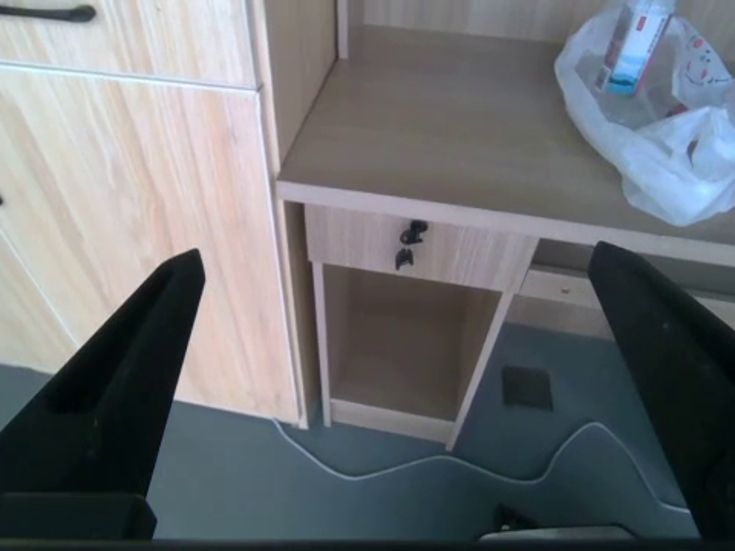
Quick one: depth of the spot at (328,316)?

749 millimeters

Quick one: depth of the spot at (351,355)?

966 millimeters

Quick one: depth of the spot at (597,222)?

524 millimeters

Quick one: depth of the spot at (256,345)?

761 millimeters

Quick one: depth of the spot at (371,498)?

911 millimeters

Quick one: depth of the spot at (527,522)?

900 millimeters

